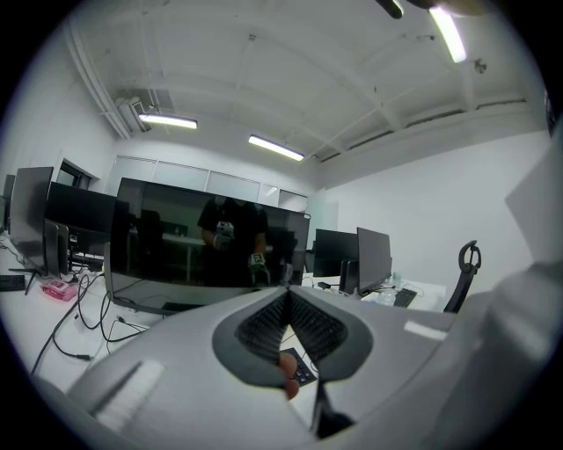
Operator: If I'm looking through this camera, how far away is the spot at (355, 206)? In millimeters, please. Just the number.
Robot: 2638
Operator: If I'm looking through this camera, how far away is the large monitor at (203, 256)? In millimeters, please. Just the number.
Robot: 315
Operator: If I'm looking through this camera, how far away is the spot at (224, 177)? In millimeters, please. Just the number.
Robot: 2681
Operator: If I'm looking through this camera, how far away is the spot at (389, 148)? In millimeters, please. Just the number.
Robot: 2065
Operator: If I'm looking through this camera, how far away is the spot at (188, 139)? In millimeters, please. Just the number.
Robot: 2270
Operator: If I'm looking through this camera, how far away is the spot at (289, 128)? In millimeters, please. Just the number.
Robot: 2708
